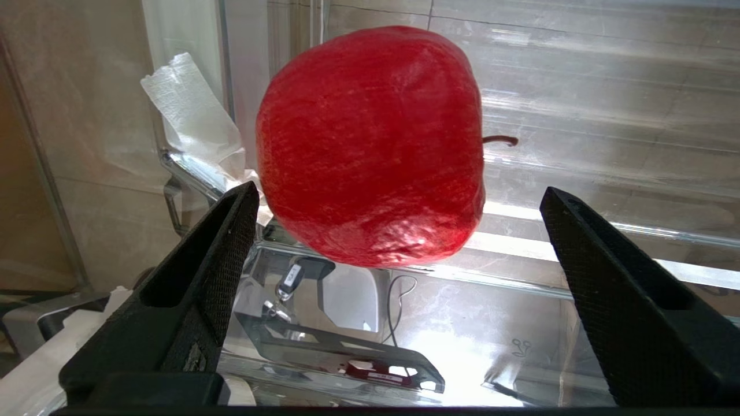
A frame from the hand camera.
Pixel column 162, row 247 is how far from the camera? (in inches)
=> 50.7 in.
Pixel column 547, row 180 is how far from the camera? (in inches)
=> 38.0 in.
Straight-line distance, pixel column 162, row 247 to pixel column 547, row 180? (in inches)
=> 49.1 in.
